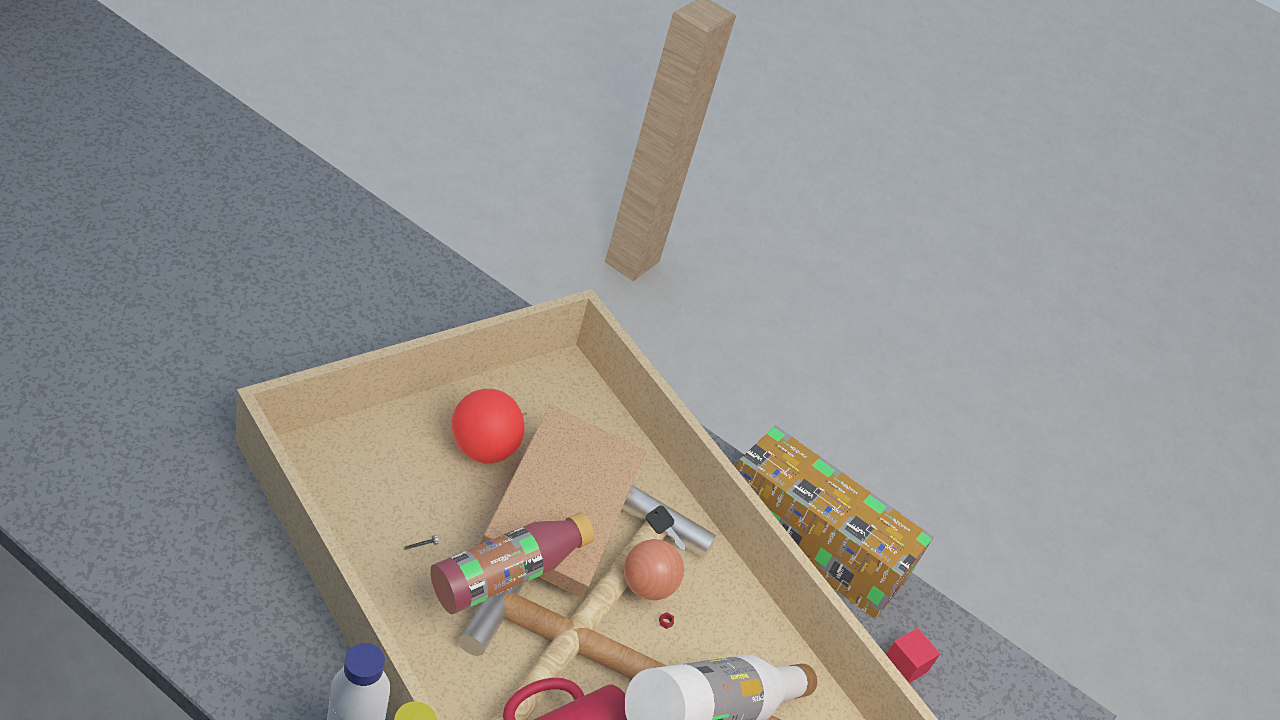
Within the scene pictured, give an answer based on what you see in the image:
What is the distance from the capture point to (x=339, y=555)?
1.168 m

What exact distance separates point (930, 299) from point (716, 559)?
203.6cm

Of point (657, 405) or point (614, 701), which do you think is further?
point (657, 405)

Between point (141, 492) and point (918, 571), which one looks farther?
point (918, 571)

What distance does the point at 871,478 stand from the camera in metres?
2.798

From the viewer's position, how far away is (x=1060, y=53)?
4.277m

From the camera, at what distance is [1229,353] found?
3.374 metres

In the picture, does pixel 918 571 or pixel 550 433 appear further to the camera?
pixel 918 571

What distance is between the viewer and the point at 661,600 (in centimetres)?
129.9

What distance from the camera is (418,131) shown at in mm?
3268

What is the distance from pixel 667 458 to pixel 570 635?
0.870ft

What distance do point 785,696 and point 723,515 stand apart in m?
0.219

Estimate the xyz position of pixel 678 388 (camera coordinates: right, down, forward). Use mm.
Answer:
(81, 60, 2855)

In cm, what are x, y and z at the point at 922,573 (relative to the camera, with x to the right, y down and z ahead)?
(55.2, 41.7, 265.0)

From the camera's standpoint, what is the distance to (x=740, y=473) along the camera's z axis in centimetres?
136.1

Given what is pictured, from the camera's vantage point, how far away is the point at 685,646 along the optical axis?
126.9cm

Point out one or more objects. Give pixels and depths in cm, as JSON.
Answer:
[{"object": "key", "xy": [664, 524], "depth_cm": 132.7}, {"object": "block", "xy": [913, 655], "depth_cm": 128.3}]

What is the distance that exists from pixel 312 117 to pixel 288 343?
1918 mm
